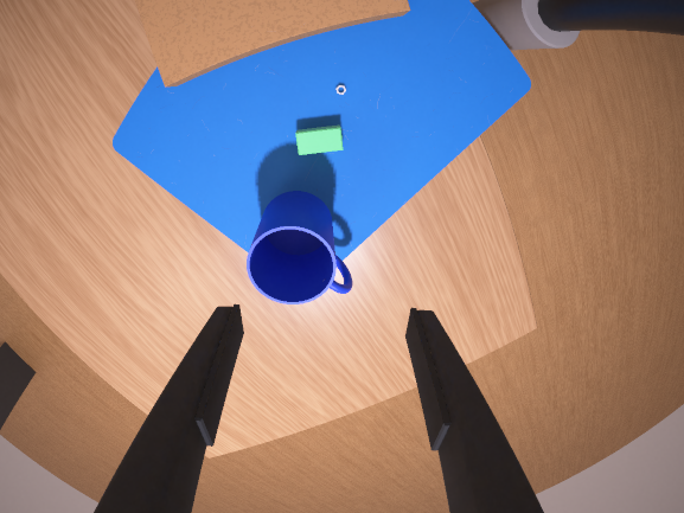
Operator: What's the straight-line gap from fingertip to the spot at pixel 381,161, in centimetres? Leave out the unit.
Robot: 32.2
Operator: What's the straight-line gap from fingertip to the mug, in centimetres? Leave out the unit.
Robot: 34.1
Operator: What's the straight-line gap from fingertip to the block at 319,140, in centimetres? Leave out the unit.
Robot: 29.0
